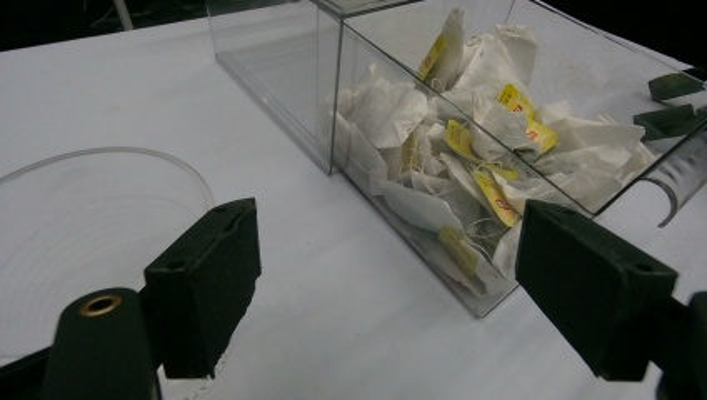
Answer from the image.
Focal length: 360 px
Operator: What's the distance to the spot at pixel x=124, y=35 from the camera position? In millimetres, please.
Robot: approx. 352 millimetres
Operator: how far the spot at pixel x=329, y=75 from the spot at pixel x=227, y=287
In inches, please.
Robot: approx. 5.9 inches
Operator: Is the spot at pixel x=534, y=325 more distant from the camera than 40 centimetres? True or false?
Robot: false
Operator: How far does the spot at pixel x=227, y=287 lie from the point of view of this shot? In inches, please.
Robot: approx. 3.1 inches
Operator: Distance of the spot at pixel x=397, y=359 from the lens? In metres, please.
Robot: approx. 0.177 metres
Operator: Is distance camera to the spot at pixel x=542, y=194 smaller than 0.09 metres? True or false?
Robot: false
